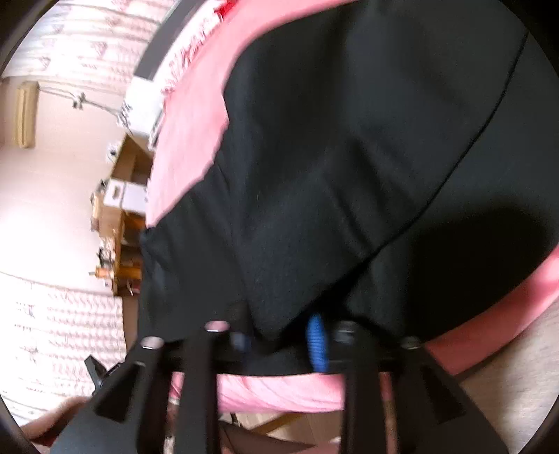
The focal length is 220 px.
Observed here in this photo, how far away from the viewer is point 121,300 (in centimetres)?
133.2

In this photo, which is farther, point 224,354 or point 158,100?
point 158,100

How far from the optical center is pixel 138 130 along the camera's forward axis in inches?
61.15

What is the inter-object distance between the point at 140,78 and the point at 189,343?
2017mm

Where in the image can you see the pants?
(349, 157)

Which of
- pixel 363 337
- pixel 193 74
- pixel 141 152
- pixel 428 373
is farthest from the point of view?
pixel 141 152

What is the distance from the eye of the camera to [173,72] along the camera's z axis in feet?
3.256

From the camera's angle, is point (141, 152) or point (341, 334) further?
point (141, 152)

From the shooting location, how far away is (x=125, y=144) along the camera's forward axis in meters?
1.657

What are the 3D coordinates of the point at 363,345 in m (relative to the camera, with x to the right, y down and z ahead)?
(0.031, 0.041, 0.067)

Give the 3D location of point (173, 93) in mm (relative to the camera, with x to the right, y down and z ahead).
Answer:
(-693, -919, 1057)

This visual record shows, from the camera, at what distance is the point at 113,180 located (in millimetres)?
1353

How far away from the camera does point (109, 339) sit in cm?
112.9

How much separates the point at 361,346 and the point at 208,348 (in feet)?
0.182

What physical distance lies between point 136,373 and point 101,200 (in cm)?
179.6

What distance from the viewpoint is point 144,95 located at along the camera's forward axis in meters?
1.281

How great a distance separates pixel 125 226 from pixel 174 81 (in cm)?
113.7

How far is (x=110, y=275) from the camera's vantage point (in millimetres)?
1129
